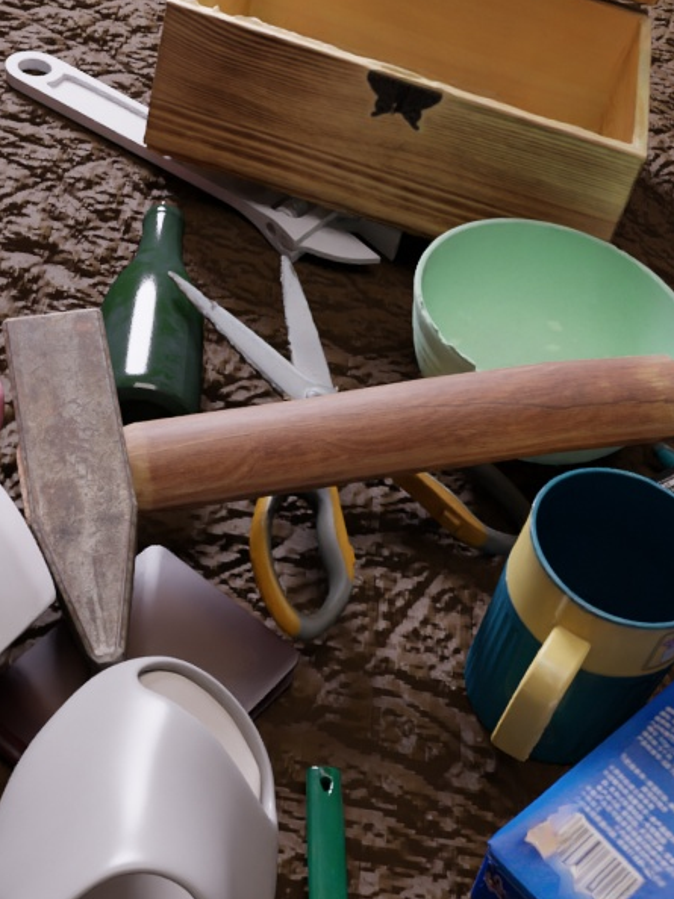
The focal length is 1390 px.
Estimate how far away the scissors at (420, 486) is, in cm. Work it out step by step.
Edges: (176, 273), (334, 622)
Actual size across the line of sight ~ 18.1 cm
Size in pixels = sqrt((334 - 176)**2 + (622 - 273)**2) = 383 px
Depth = focal length * actual size / size in pixels = 1390 * 18.1 / 383 = 65.7 cm
